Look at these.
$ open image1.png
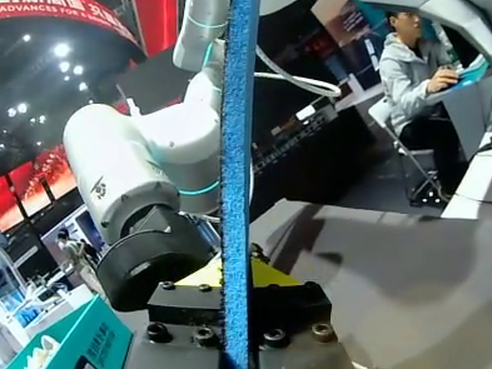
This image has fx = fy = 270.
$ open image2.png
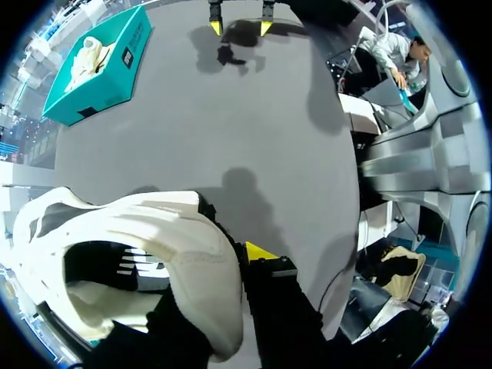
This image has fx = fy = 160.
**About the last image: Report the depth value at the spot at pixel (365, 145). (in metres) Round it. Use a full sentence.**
The distance between the lens and the spot at pixel (365, 145) is 0.7 m.

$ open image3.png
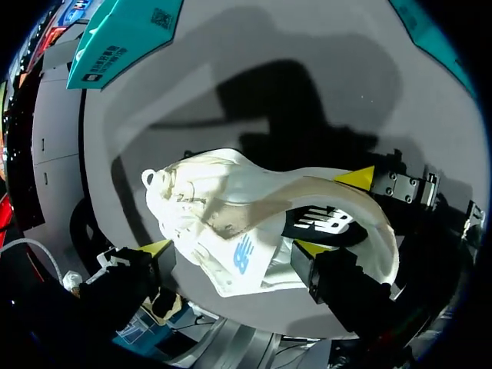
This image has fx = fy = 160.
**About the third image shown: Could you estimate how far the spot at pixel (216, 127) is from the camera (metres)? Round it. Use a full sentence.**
From the lens, the spot at pixel (216, 127) is about 0.2 m away.

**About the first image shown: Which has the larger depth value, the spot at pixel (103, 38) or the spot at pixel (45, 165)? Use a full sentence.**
As for the spot at pixel (103, 38) and the spot at pixel (45, 165), the farther away is the spot at pixel (45, 165).

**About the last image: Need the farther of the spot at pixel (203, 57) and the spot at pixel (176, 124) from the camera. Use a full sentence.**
For the spot at pixel (203, 57) versus the spot at pixel (176, 124), the deeper object is the spot at pixel (176, 124).

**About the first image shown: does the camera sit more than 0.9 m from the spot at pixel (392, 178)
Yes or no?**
yes

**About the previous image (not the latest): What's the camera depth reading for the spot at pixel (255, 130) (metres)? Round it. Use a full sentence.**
The depth of the spot at pixel (255, 130) is 0.4 m.

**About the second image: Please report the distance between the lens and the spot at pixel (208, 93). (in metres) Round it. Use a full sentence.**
From the lens, the spot at pixel (208, 93) is about 0.3 m away.

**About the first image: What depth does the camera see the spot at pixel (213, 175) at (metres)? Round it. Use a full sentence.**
The distance between the lens and the spot at pixel (213, 175) is 0.4 m.

